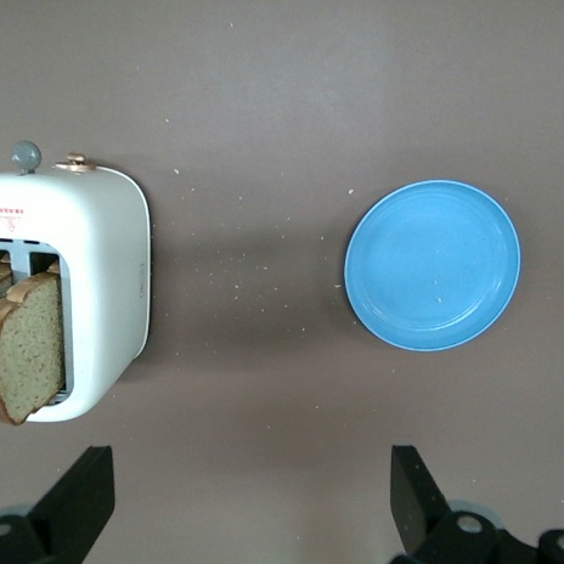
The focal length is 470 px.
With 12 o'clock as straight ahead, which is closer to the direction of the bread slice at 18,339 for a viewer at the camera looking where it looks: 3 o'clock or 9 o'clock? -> 9 o'clock
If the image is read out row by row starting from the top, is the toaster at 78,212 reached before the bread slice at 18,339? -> yes
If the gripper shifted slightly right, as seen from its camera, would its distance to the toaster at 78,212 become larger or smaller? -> larger
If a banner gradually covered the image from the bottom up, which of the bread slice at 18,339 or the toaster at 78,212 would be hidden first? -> the bread slice
